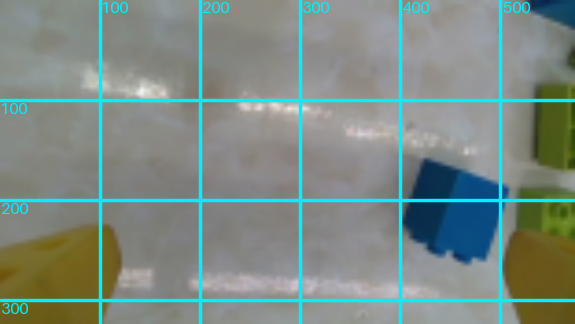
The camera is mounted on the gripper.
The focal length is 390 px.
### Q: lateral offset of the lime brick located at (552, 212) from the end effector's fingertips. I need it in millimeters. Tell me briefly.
From here, 133 mm to the right.

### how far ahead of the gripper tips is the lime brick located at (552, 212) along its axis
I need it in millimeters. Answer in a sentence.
That'd be 95 mm.

